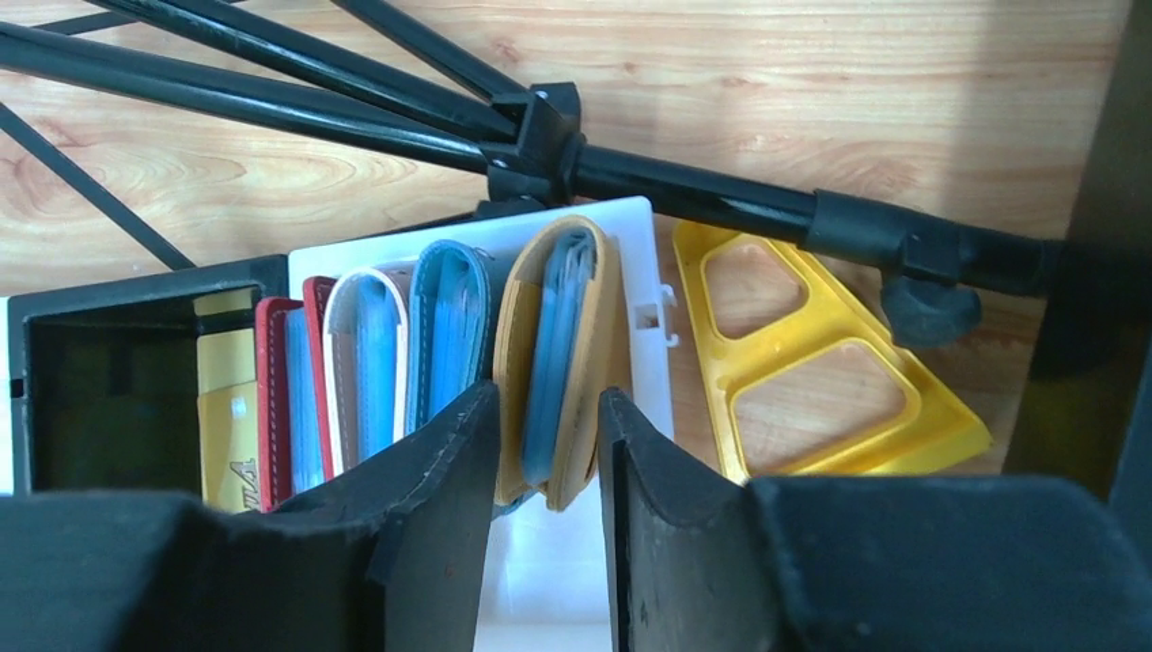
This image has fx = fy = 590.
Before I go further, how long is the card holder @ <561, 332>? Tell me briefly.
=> The real-world length of the card holder @ <561, 332> comes to approximately 7.3 cm.
